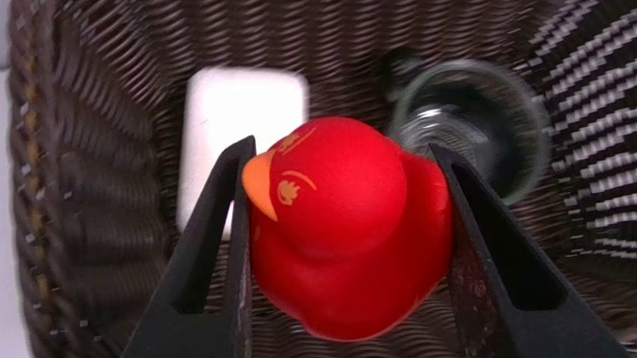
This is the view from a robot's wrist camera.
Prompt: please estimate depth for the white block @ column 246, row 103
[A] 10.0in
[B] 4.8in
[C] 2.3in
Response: A

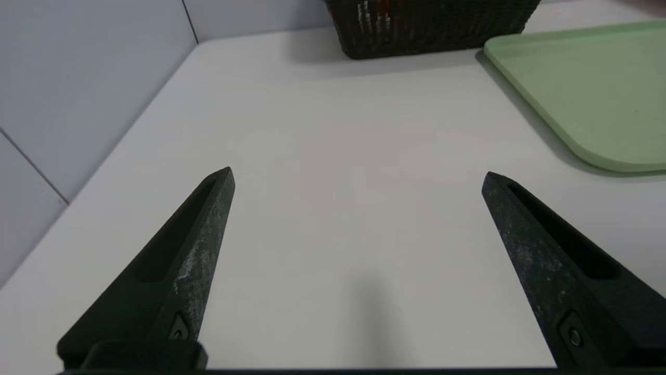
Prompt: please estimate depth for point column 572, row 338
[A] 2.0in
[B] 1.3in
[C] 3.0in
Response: C

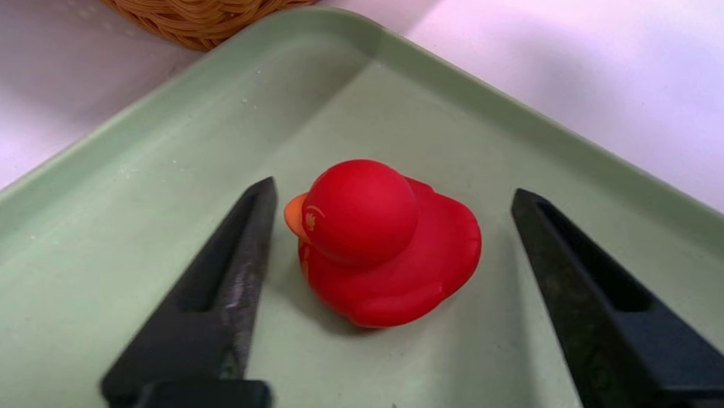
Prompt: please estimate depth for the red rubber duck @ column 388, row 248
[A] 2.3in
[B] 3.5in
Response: B

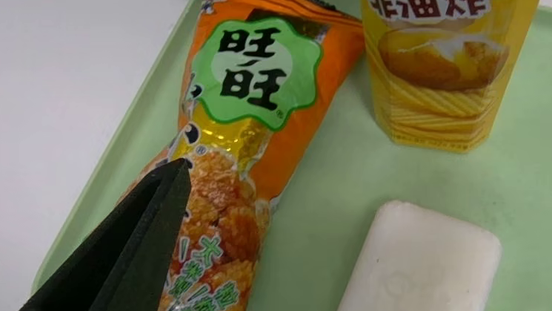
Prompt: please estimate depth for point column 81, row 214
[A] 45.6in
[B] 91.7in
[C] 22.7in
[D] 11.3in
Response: D

